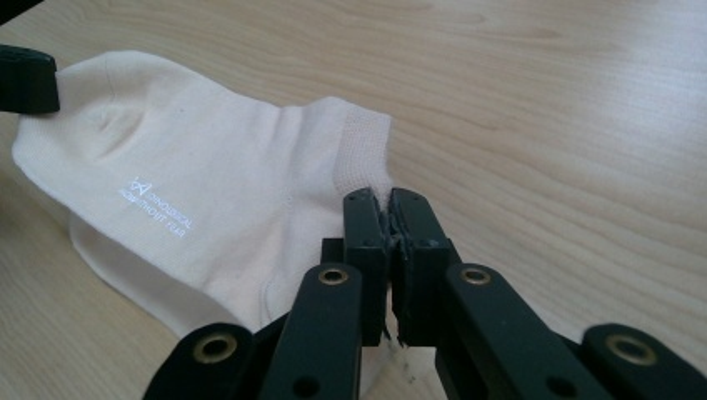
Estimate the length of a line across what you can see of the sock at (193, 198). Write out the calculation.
Actual span ≈ 11.2 cm
Edges: (165, 323), (220, 86)
Apparent span = sqrt((220 - 165)^2 + (323 - 86)^2) = 243 px
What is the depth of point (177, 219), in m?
0.12
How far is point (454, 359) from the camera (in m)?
0.07
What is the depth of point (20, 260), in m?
0.20
